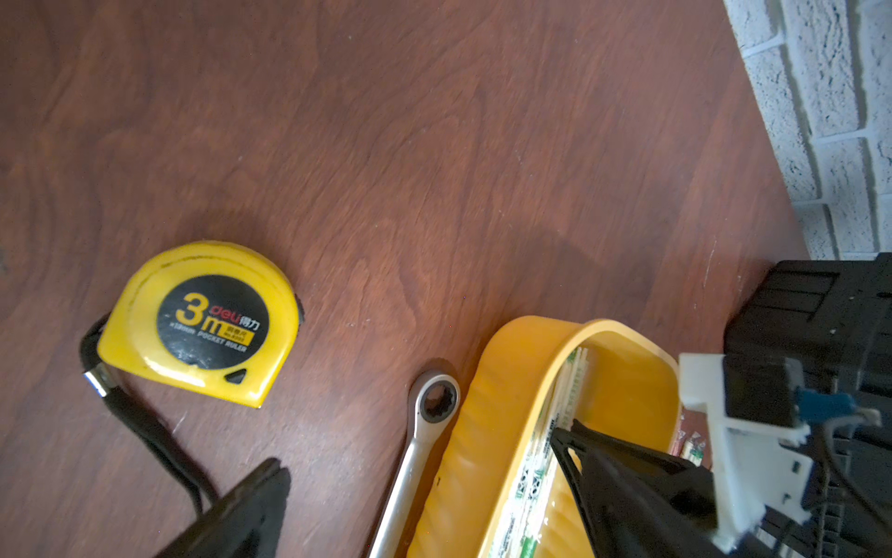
tool tip to the silver wrench, distance please
[A] 10 cm [B] 2 cm [C] 1 cm [D] 5 cm
[A]
Quick one: fingertip distance to the tape measure?
[A] 14 cm [B] 10 cm
[B]
What lateral offset do the fingertips have to make up to be aligned with the shallow yellow plastic storage box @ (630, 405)?
[A] 14 cm to the left [B] 14 cm to the right
[B]
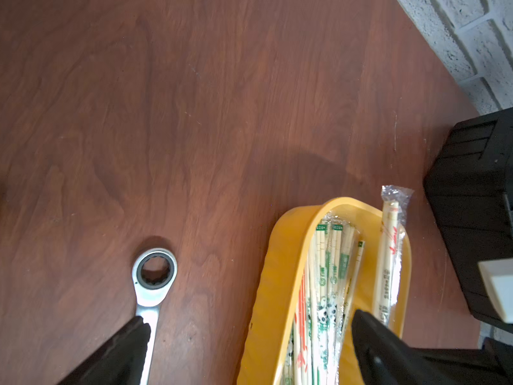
tool tip to the silver wrench, distance please
[A] 3 cm [B] 10 cm [C] 6 cm [D] 18 cm
[B]
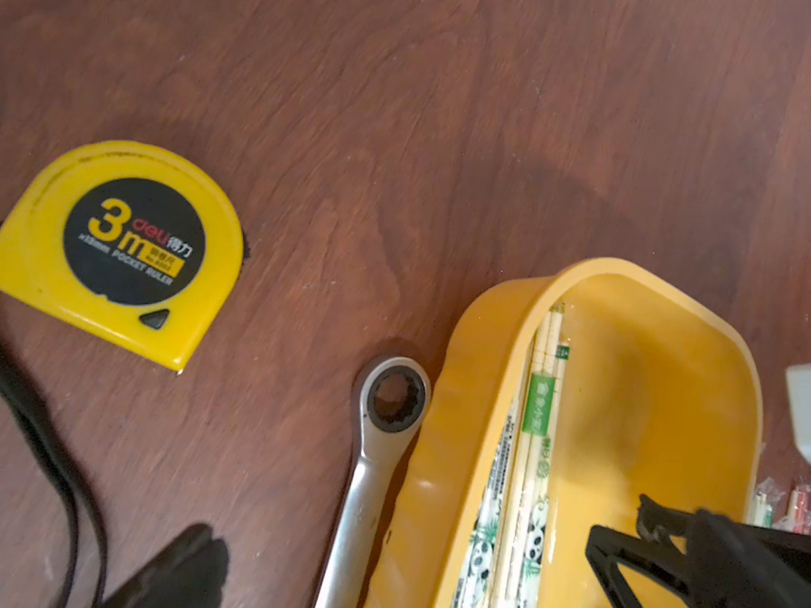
tool tip to the silver wrench, distance please
[A] 8 cm [B] 12 cm
[B]
